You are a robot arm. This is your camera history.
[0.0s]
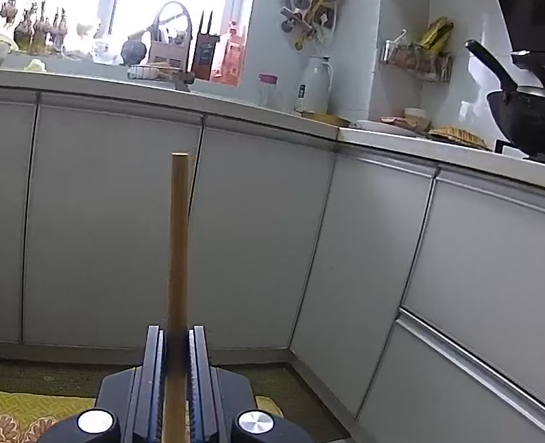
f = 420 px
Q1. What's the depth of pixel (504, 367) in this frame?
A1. Maybe 0.661 metres.

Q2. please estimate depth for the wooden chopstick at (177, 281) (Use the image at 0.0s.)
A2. It's roughly 0.118 metres from the lens.

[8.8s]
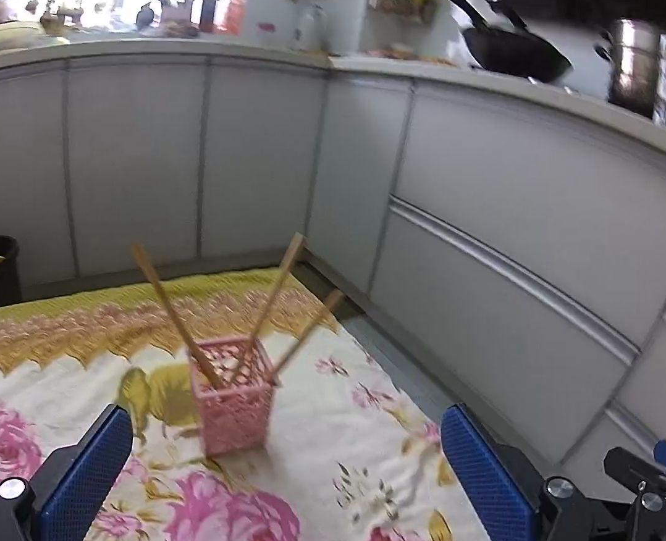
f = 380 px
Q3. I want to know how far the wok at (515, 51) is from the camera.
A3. 0.793 metres.

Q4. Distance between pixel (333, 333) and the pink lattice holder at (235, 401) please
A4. It's about 0.273 metres.

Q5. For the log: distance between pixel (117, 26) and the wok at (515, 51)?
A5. Best guess: 1.444 metres.

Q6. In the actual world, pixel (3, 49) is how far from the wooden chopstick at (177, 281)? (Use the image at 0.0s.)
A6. About 1.187 metres apart.

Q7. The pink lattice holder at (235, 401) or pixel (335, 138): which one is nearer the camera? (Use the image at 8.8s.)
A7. Looks like the pink lattice holder at (235, 401).

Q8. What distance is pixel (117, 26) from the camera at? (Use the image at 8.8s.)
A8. About 1.141 metres.

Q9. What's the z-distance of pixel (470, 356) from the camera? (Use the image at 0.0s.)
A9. I'd say 0.735 metres.

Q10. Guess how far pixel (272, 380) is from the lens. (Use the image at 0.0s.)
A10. That's 1.246 metres.

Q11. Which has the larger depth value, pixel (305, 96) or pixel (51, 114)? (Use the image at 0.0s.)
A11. I'd go with pixel (305, 96).

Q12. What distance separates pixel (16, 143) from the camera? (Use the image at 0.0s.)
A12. Estimated at 0.820 metres.

